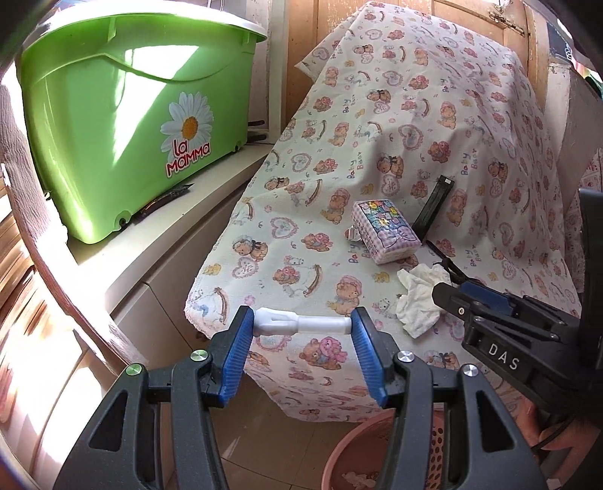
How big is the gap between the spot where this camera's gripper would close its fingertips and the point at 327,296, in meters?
0.07

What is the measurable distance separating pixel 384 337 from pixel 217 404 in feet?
0.24

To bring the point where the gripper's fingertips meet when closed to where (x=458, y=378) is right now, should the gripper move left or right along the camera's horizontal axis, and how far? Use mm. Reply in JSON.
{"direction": "right", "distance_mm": 60}

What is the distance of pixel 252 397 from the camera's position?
0.48 metres

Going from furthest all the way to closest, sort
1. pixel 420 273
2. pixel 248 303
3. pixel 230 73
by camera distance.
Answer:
pixel 230 73
pixel 420 273
pixel 248 303

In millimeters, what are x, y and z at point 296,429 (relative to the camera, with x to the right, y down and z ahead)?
(-9, 412, 420)

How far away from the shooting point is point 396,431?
0.05 m

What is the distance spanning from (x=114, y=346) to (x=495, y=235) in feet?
1.60

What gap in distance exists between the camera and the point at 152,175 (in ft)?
0.80

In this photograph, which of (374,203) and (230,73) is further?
(230,73)

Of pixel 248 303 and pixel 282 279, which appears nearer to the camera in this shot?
pixel 248 303

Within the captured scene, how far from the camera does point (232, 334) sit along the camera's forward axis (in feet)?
0.30

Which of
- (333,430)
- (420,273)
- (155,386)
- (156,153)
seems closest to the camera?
(155,386)

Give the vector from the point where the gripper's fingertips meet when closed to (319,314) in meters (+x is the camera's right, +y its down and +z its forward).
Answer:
(0.016, 0.017, 0.055)

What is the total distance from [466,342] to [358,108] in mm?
330

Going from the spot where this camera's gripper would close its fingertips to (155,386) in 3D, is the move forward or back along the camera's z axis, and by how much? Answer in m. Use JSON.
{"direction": "back", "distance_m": 0.069}

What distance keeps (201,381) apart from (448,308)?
167 millimetres

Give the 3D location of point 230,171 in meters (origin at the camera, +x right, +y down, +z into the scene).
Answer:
(-0.117, -0.135, 0.362)

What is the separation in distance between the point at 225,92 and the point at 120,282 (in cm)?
33.3

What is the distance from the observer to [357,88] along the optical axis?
0.30m

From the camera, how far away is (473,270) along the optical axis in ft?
0.76

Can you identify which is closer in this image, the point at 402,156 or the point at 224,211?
the point at 402,156

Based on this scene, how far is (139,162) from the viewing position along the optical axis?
8.42 inches

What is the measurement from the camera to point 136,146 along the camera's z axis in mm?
199

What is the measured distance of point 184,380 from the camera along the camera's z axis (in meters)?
0.06

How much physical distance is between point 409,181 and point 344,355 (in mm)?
228

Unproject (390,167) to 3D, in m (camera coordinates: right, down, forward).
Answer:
(0.116, -0.108, 0.268)
